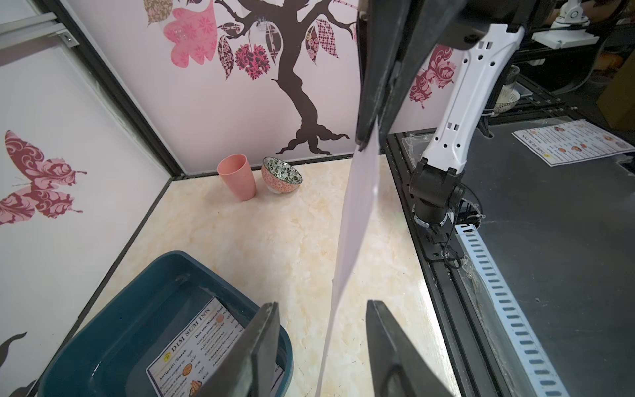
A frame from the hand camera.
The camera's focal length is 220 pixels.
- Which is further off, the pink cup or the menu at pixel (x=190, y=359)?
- The pink cup.
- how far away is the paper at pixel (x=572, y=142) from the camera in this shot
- 59.1 cm.
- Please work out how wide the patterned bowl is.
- 10.4 cm.
